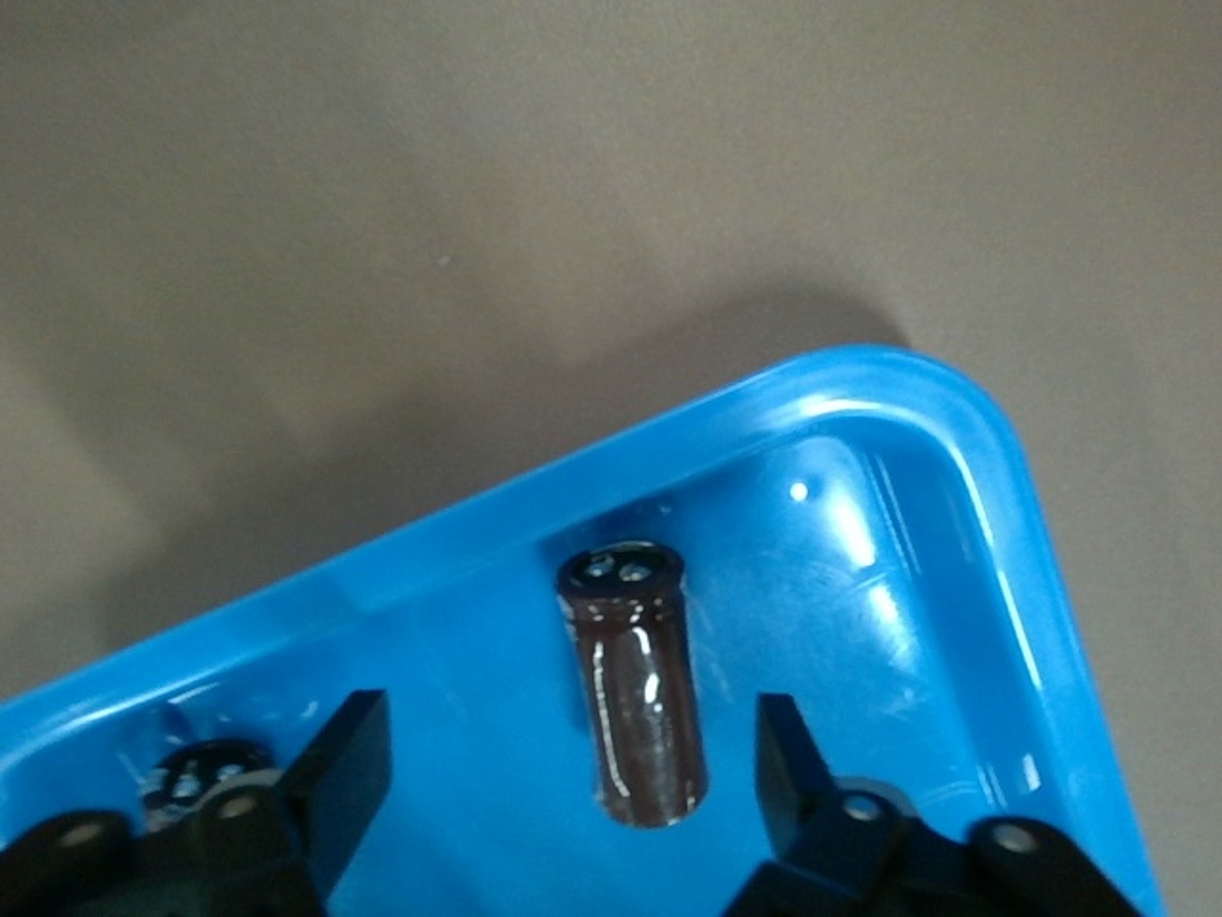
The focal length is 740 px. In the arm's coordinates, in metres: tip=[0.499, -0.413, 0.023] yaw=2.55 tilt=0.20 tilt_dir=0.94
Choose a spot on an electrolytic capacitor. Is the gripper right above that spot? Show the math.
Electrolytic capacitor: pixel (634, 698)
Where the gripper would land: (578, 672)
Gap right in the picture ≈ 0.014 m
Gap up in the picture ≈ 0.009 m, ignoring height (the point only appears below the landing spot because of the viewpoint)
Picture right, in the arm's axes = (cos(yaw), sin(yaw)) = (cos(2.55), sin(2.55)) = (-0.830, 0.558)
Picture up, in the arm's axes = (-sin(yaw), cos(yaw)) = (-0.558, -0.830)
Move = gap right × picture right + gap up × picture up = 0.014 × (-0.830, 0.558) + 0.009 × (-0.558, -0.830) = (-0.017, 0.000) m
Target = tip + move = (0.499, -0.413) + (-0.017, 0.000) = (0.482, -0.413) m
Distance to move = √((-0.017)² + 0.000²) = 0.017 m
Lined up (within 0.02 m)? 0.017 < 0.02, so yes
